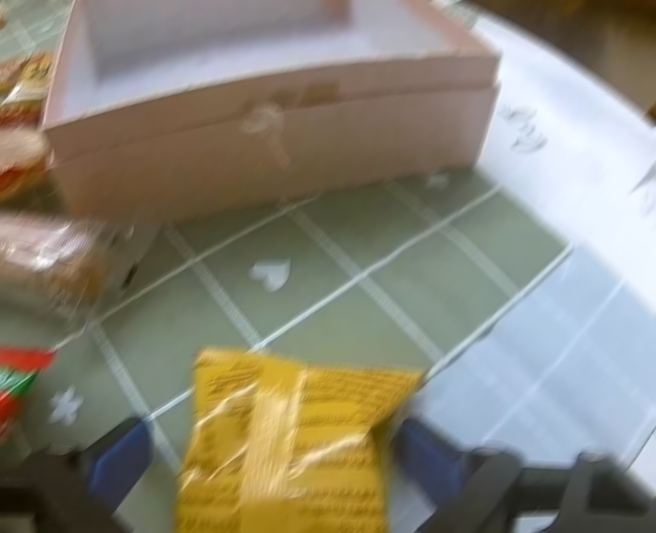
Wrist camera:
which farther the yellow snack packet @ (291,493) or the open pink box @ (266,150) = The open pink box
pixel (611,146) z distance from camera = 27.4 cm
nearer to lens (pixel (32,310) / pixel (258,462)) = Pixel (258,462)
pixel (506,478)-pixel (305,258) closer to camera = Pixel (506,478)
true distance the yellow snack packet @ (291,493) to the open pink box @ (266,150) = 14.2 cm
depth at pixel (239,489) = 10.7 cm
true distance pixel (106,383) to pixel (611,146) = 32.2 cm
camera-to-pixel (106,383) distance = 16.8 cm
